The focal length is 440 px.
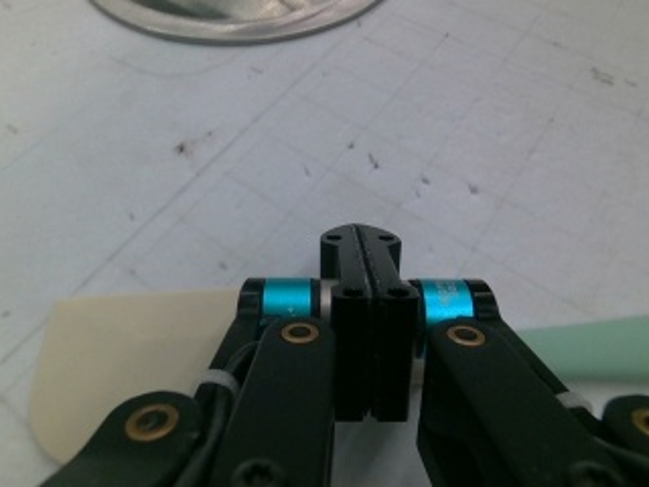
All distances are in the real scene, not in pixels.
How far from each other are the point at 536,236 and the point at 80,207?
5.12 inches

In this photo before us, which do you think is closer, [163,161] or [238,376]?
[238,376]

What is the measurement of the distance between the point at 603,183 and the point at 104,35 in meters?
0.181

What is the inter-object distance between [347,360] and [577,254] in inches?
3.16

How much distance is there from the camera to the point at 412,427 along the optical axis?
92 millimetres

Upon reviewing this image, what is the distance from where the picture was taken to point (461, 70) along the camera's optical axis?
0.520 ft

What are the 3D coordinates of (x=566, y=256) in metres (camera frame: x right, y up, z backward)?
(0.066, -0.004, -0.121)

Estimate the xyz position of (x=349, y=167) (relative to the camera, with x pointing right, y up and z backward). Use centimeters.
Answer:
(0.8, 2.3, -13.5)

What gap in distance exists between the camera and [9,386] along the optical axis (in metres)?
0.100

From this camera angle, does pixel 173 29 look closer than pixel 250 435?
No

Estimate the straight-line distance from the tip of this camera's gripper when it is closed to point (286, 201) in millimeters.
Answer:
30

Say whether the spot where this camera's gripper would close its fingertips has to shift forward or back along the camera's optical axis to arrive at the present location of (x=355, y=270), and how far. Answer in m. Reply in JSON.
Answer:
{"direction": "back", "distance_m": 0.029}

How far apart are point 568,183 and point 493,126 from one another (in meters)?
0.029

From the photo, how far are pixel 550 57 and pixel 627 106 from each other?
32 mm

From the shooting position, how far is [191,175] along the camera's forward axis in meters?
0.132

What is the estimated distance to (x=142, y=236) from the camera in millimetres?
121

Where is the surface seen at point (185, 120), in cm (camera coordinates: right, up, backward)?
(-4.6, 4.0, -14.3)

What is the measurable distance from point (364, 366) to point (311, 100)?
0.330 ft

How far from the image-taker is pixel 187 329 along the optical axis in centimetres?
10.8

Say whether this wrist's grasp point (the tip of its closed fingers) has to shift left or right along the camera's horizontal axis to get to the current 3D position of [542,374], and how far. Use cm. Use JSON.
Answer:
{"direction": "right", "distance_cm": 2.5}

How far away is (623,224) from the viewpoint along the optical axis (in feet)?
0.415

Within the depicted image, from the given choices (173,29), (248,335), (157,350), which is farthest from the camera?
(173,29)

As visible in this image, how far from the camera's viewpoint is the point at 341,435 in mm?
97

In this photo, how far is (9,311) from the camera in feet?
0.357

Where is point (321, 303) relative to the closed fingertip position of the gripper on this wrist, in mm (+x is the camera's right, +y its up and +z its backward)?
(-8, -3, 33)

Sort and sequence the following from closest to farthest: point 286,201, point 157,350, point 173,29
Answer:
1. point 157,350
2. point 286,201
3. point 173,29

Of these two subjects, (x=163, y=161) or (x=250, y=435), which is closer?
(x=250, y=435)
